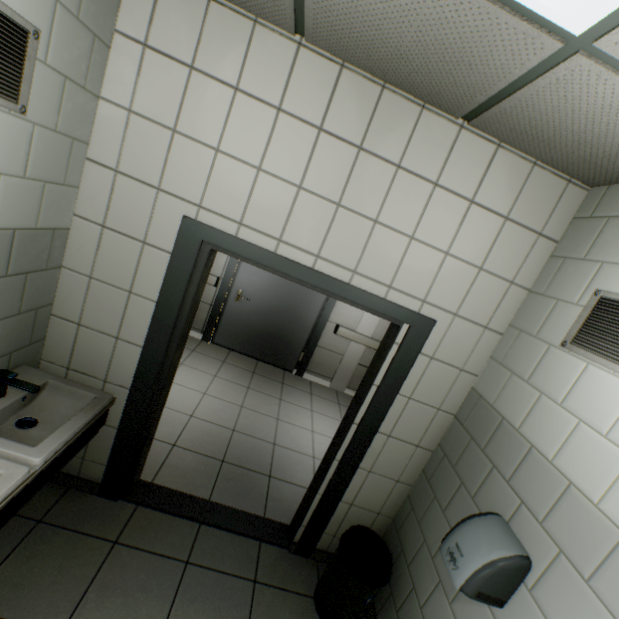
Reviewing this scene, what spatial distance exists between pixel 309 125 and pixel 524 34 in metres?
1.04

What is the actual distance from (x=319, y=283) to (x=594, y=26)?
150cm

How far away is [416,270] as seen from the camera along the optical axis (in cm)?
203

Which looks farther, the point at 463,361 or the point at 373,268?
the point at 463,361

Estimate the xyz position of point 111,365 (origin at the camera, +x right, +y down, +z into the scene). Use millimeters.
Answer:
(-1331, 381, 2162)

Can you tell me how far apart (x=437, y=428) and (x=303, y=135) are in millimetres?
2165

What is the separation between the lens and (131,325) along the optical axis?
210cm

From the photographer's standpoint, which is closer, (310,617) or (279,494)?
(310,617)

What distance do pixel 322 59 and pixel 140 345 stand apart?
2033mm

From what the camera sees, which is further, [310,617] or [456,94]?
[310,617]

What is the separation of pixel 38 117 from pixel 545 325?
2.81 meters

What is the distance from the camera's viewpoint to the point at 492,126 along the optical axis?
173cm

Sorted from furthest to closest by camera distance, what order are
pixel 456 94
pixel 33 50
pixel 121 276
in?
pixel 121 276 > pixel 456 94 > pixel 33 50

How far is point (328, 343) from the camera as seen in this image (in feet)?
18.2

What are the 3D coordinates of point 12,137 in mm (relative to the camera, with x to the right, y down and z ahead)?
(-1272, -735, 1388)

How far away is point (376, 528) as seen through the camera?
100 inches

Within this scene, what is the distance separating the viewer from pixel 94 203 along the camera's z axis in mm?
1906

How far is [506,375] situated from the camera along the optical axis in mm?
1980

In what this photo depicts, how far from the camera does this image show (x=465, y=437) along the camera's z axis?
211 centimetres

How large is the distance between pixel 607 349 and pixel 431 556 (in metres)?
1.60

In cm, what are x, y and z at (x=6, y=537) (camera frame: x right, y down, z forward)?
(-185, 140, 196)

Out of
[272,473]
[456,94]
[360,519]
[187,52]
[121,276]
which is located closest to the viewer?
[456,94]

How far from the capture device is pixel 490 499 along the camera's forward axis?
68.9 inches
